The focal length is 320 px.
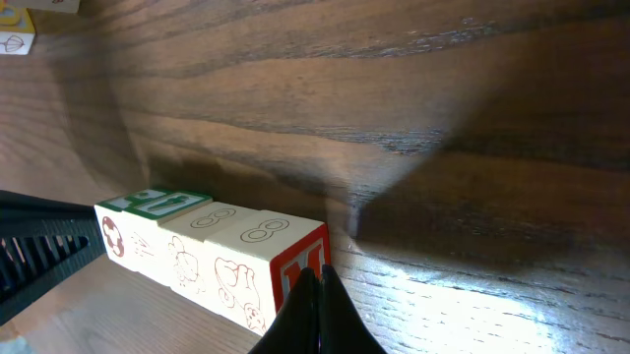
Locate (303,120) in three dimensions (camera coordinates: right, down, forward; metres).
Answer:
(-0.003, -0.018, 0.106)

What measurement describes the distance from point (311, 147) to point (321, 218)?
0.03 metres

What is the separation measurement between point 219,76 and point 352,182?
0.07 m

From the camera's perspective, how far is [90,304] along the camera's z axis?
12.76 inches

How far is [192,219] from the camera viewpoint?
0.13 m

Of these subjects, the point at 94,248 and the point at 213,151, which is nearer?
the point at 213,151

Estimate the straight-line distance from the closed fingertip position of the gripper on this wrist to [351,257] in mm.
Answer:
21

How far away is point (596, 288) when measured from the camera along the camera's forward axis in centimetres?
7.1

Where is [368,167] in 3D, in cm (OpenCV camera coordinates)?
(1.7, -0.2, 9.7)

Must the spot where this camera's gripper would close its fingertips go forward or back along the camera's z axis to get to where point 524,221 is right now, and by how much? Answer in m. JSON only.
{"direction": "back", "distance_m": 0.019}

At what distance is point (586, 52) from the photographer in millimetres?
62

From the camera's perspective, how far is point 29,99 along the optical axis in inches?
10.43

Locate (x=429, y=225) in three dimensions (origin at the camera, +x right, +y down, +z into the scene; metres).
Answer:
(0.033, 0.014, 0.090)

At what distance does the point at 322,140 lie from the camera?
104 mm

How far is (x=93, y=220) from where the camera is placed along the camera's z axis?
0.537ft

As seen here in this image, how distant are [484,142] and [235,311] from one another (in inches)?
3.50

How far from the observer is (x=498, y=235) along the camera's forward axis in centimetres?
8.0

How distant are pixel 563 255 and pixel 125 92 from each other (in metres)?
0.20

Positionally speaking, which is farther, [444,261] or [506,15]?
[444,261]

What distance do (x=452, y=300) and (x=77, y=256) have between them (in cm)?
17.7

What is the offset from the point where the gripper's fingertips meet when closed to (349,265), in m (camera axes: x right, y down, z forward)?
(0.013, -0.003, 0.016)

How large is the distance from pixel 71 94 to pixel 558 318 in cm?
27.3

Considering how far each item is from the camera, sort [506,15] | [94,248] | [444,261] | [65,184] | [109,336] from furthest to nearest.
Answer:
[109,336] → [65,184] → [94,248] → [444,261] → [506,15]

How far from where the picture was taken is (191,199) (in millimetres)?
144

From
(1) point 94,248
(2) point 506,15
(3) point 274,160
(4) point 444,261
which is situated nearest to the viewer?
(2) point 506,15

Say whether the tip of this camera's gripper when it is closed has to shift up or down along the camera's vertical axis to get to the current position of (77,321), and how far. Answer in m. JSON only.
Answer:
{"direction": "down", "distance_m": 0.138}

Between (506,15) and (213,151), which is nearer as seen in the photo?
(506,15)
